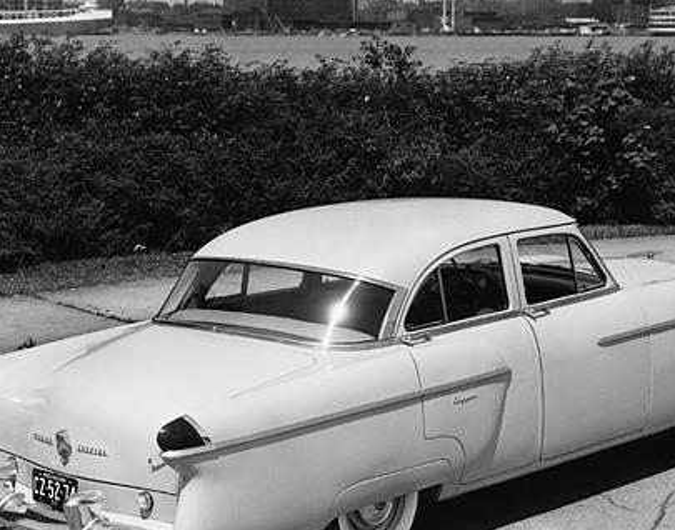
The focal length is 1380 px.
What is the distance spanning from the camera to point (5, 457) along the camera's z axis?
5757 mm

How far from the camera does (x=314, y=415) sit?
534 centimetres

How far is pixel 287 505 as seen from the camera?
5.28 meters

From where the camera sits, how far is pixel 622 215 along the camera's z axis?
14968 millimetres

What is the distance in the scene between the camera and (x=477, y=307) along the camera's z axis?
633cm

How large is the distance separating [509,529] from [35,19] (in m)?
8.16

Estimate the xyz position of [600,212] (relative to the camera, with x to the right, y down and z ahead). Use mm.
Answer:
(2862, -571, 14940)

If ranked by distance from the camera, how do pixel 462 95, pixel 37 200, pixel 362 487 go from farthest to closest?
pixel 462 95 > pixel 37 200 > pixel 362 487

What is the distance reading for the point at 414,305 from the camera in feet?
19.8

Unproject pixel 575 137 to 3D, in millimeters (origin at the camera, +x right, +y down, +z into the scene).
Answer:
(2556, -1367, 14756)

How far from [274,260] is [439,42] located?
25.3 ft

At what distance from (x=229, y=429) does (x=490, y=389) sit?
140 centimetres

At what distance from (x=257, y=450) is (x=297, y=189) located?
856cm

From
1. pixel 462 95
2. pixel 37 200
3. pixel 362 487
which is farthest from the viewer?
pixel 462 95

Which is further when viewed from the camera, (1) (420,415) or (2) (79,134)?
(2) (79,134)

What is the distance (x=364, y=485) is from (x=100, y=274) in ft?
22.8

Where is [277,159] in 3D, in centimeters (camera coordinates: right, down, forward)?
(-59, -105, 1368)

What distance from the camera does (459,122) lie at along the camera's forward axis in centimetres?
1476

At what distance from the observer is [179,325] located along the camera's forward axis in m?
6.32

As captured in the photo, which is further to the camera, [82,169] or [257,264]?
[82,169]

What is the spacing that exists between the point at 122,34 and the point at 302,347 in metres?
7.53

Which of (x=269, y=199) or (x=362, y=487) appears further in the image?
(x=269, y=199)

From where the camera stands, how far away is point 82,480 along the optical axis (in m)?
5.36
